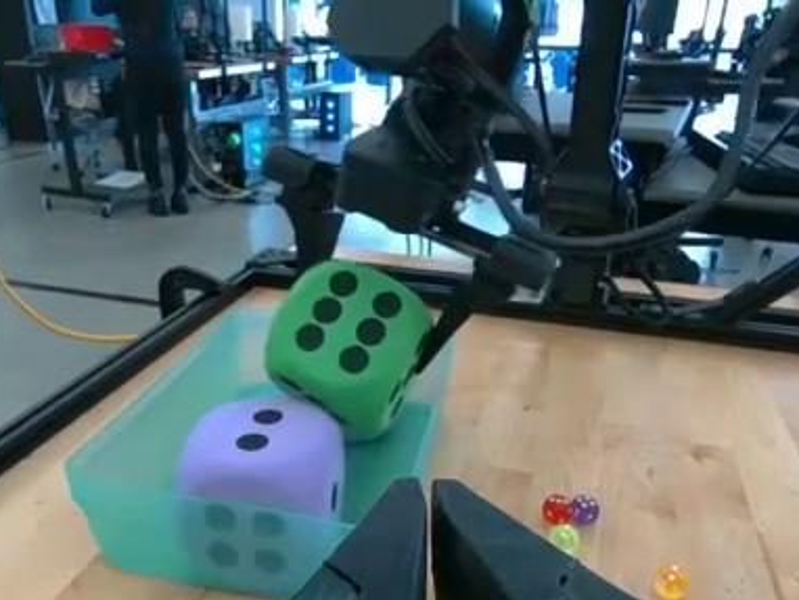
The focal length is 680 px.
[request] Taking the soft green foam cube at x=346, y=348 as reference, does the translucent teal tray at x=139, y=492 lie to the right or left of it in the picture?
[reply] left
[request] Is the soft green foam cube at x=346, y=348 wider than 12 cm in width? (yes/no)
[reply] no
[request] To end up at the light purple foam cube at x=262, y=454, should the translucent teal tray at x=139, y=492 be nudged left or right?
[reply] right
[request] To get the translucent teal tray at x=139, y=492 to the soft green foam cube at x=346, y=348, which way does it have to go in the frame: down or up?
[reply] up
